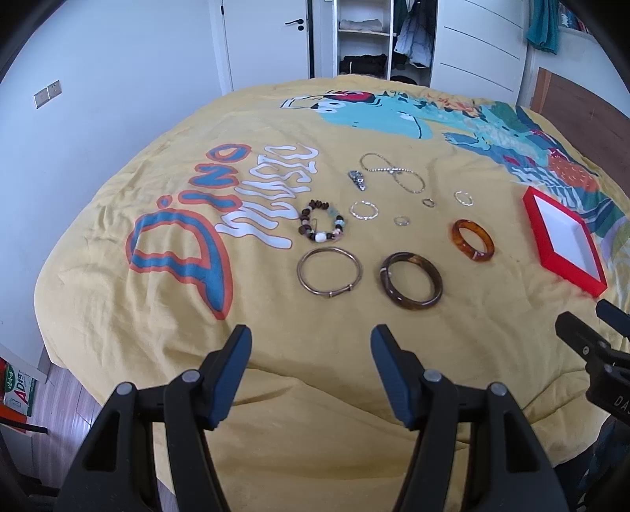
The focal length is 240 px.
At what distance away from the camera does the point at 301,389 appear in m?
0.181

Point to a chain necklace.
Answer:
(394,172)

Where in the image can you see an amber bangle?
(473, 240)

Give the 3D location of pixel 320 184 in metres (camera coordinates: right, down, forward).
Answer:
(0.014, -0.131, 0.374)

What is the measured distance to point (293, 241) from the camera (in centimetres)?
29.2

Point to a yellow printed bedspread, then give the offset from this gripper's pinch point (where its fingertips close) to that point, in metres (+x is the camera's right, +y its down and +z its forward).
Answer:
(158, 315), offset (-0.164, 0.019, 0.086)

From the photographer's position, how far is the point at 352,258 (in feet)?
0.908

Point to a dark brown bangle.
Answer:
(410, 281)

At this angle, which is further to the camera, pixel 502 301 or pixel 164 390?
pixel 502 301

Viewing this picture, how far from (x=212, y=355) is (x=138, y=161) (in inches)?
28.27

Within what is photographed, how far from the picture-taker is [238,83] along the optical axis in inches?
70.00

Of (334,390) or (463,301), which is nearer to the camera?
(334,390)

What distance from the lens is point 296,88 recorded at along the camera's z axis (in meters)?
0.888

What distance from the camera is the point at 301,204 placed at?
336 millimetres

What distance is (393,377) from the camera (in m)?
0.080

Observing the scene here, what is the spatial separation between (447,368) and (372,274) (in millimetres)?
131

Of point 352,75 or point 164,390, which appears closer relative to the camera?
point 164,390

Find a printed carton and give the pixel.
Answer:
(18, 390)

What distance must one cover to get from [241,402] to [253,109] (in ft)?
2.667

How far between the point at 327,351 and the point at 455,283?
173mm

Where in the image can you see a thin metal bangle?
(329, 275)

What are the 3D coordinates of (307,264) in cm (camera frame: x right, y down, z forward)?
(-0.5, -0.1, 27.1)

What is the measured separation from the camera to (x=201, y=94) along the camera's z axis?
1.586m
